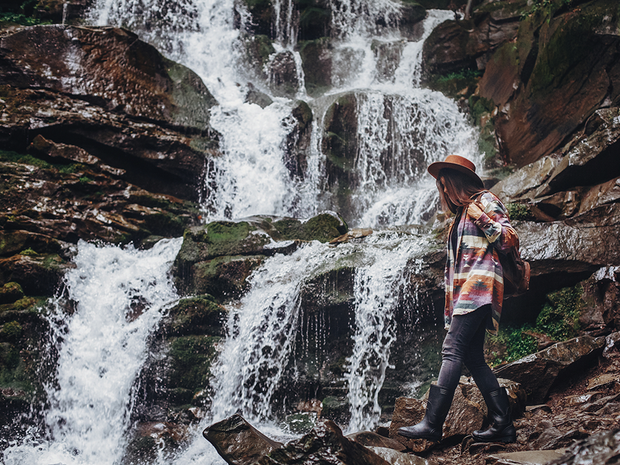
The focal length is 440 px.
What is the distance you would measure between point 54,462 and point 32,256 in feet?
11.7

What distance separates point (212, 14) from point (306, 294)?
14092 mm

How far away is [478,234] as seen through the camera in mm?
3229

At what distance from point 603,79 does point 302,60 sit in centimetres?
1088

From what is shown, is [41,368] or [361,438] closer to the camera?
[361,438]

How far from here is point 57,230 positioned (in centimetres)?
856

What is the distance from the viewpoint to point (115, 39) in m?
11.1

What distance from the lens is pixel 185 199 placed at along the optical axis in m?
10.9

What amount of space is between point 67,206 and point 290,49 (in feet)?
38.3

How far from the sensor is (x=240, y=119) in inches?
487

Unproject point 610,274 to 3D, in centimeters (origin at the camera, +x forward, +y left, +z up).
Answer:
(555, -375, -53)

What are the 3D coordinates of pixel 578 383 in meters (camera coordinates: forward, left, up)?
(4.50, -2.72, -1.53)

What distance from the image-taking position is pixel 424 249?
22.1 feet

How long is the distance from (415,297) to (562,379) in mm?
2241

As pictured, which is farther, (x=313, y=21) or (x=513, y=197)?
(x=313, y=21)

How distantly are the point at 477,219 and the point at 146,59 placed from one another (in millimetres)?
10972

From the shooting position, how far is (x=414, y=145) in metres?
13.0

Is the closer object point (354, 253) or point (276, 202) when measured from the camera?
point (354, 253)

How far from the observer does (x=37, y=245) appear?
26.3 ft

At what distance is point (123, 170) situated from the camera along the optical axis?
10.2m

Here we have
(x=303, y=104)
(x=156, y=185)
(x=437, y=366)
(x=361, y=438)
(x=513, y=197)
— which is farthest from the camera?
(x=303, y=104)

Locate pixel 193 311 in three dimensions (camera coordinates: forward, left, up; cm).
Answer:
(706, 187, -127)

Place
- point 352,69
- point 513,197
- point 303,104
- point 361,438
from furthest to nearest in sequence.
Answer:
point 352,69, point 303,104, point 513,197, point 361,438
